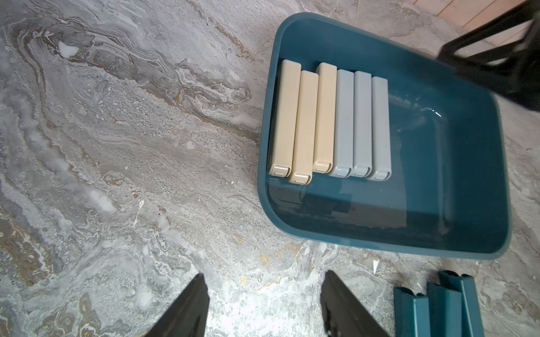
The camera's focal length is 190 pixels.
how far is the beige bar near x=289, y=77 off the gripper centerline, left or right, in centimetres? Digits only. Use signs: + is right. -> 3.1
How far should the end effector advance along its axis to be level with the beige bar near x=289, y=77, in centimetres? Digits only. -> 20.7
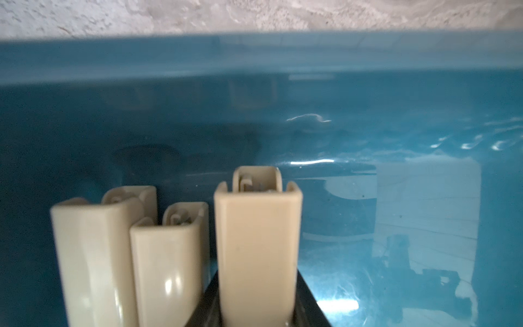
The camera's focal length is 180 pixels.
how far is the outer beige bar near x=99, y=287 off the gripper centerline, left or right, in centimetres? Digits only. Positive means right. -> -6.1
